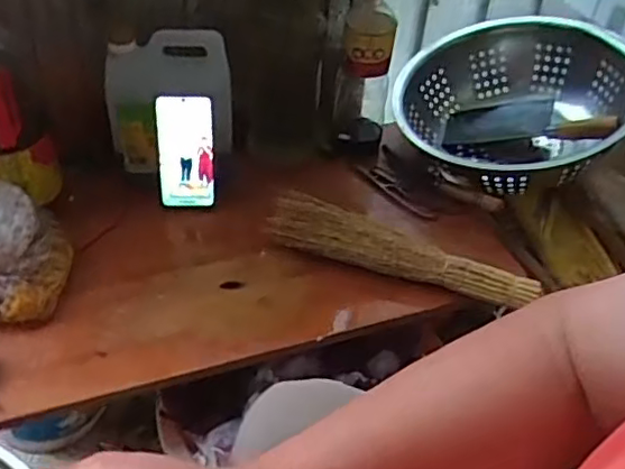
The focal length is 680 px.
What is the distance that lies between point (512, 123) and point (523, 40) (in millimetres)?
140

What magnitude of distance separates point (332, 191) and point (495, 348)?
0.628m

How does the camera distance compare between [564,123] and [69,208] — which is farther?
[564,123]

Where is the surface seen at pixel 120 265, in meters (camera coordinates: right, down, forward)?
(-0.244, 0.039, 0.850)

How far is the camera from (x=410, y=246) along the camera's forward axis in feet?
2.771

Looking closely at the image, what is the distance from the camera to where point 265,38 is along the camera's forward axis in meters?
0.989

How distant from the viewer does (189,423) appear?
82.8 centimetres

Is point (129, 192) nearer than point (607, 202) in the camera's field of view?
Yes

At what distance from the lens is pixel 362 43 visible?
93.4 centimetres

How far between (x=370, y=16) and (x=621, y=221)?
19.27 inches

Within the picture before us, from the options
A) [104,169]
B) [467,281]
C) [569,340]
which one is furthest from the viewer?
[104,169]

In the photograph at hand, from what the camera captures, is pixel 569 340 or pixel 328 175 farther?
pixel 328 175

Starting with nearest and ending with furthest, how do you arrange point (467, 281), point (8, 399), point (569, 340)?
point (569, 340), point (8, 399), point (467, 281)

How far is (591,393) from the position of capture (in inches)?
14.11

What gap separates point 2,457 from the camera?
0.584m

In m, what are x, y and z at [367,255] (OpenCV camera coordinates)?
(0.069, 0.026, 0.850)

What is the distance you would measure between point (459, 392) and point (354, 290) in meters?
0.499

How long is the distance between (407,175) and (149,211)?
38.8 cm

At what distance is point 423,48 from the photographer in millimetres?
1156

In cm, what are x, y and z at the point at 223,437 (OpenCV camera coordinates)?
(-10.1, 23.1, 76.7)

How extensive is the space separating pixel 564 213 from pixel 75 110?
73.1 centimetres

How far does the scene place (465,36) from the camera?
3.722ft

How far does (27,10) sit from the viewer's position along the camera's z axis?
2.651 feet
